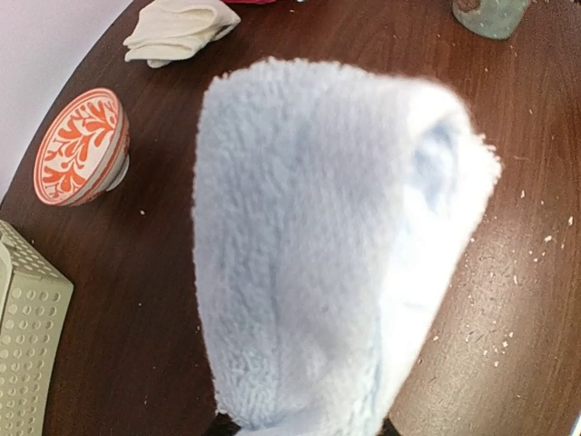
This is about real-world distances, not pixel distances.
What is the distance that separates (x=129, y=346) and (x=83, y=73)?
38.2 cm

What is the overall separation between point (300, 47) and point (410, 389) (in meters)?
0.308

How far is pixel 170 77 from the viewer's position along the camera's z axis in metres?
0.284

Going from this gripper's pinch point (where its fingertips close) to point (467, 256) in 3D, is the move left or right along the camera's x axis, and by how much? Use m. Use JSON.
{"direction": "right", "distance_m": 0.119}

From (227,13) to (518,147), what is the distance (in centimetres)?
29.9

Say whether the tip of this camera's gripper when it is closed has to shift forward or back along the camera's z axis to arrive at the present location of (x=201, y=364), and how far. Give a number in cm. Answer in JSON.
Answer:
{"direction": "forward", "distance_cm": 11.1}

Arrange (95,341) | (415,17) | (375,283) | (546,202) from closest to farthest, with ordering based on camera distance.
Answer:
(375,283), (546,202), (95,341), (415,17)

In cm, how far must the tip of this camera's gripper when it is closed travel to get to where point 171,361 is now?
16.0

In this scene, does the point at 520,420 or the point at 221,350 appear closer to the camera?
the point at 221,350

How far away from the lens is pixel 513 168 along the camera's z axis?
0.668 feet

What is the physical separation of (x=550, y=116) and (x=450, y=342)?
0.751 feet

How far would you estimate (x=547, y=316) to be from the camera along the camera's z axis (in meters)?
0.171

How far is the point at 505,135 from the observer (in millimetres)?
211

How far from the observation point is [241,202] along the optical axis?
6.2cm

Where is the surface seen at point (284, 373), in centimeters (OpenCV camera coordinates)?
(-0.3, 3.3, 6.3)

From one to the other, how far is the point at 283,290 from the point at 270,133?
0.032 meters

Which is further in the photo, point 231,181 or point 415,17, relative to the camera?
point 415,17

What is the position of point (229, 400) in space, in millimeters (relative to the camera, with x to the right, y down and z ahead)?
(-17, 42, 65)

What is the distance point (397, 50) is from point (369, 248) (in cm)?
27.1

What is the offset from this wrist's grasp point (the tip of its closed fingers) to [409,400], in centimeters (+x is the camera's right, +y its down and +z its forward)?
(7.5, 6.4, 8.3)

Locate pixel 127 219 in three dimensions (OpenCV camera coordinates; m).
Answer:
(-0.153, -0.007, 0.246)

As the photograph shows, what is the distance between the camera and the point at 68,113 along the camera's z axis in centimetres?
22.8

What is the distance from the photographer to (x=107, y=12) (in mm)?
358

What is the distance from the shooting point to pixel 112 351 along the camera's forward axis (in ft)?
0.711

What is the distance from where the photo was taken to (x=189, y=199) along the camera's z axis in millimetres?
240

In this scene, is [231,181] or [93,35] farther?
[93,35]

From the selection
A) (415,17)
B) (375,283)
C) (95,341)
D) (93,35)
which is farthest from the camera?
(93,35)
